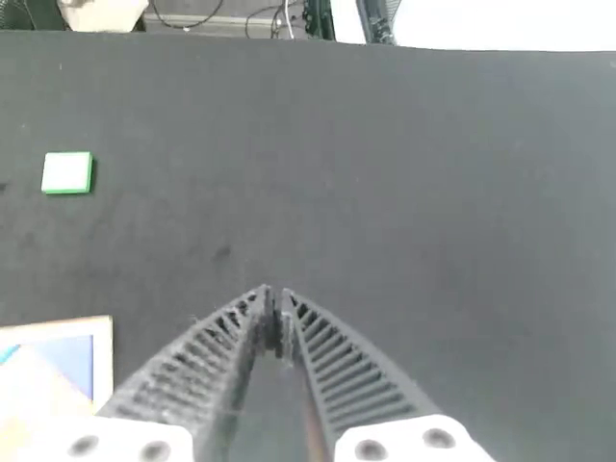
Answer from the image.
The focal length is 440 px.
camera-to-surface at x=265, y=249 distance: 36.2 centimetres.
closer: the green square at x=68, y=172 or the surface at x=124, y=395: The surface at x=124, y=395.
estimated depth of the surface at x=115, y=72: 40.1 centimetres.
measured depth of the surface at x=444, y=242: 38.0 centimetres.
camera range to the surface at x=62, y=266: 34.4 centimetres.
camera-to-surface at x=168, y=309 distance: 34.0 centimetres.
